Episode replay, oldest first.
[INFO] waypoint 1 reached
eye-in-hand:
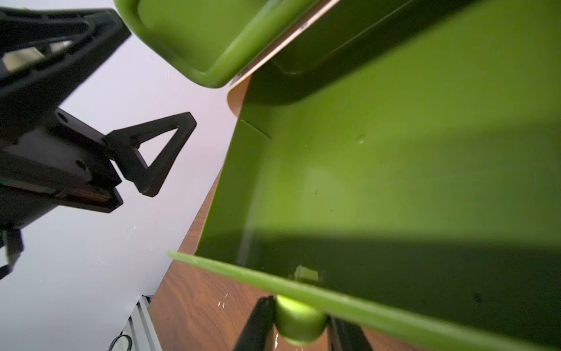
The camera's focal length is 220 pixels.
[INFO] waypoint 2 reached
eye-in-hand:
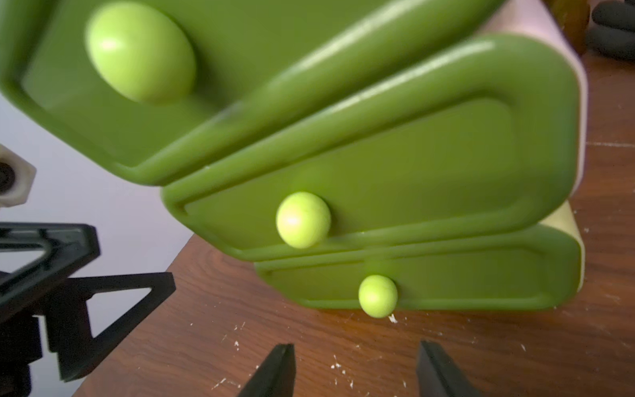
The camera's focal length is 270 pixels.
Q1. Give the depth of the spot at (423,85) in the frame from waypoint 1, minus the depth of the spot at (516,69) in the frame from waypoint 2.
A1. 46 millimeters

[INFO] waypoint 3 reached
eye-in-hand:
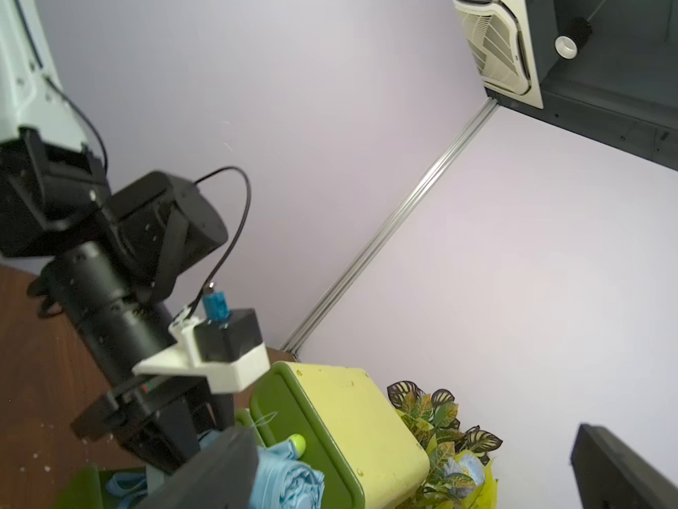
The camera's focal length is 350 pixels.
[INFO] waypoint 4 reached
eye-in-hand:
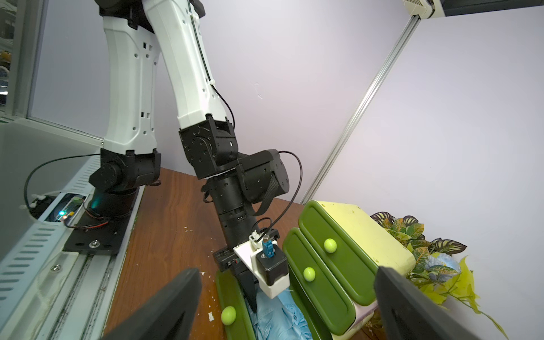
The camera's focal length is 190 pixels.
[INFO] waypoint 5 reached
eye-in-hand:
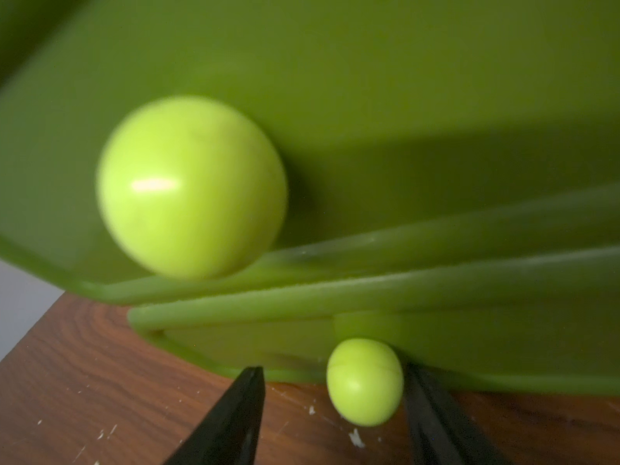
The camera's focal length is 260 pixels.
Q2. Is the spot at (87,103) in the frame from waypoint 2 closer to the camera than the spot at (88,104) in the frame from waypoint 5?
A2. No

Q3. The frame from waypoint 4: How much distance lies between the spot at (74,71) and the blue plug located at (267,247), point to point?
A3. Approximately 695 millimeters

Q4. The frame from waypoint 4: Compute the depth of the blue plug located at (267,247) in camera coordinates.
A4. Approximately 240 millimeters

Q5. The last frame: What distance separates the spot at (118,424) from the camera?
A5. Approximately 171 millimeters

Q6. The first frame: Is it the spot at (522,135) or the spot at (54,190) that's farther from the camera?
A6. The spot at (54,190)

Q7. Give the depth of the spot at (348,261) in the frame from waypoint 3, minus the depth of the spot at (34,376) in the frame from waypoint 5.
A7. 790 millimeters

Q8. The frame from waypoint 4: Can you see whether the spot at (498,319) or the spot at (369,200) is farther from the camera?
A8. The spot at (369,200)

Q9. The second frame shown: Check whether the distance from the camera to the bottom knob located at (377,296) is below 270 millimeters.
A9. Yes

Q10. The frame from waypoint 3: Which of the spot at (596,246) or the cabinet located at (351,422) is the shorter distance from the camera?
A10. The cabinet located at (351,422)

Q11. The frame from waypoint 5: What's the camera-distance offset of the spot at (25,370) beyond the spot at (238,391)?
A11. Approximately 183 millimeters

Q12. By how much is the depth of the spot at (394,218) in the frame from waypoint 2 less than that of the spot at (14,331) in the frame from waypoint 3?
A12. 462 millimeters

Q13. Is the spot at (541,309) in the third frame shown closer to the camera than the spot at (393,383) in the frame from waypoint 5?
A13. No

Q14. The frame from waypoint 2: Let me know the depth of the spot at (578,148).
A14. Approximately 73 millimeters

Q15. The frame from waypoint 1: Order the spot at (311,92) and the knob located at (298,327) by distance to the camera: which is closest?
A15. The knob located at (298,327)

